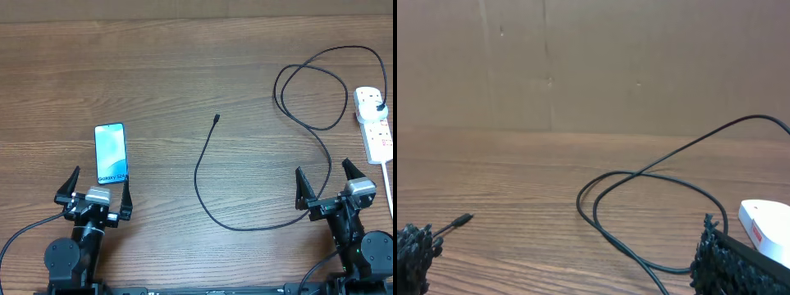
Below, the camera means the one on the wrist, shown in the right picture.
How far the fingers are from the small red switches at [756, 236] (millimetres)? Looks like 292mm.
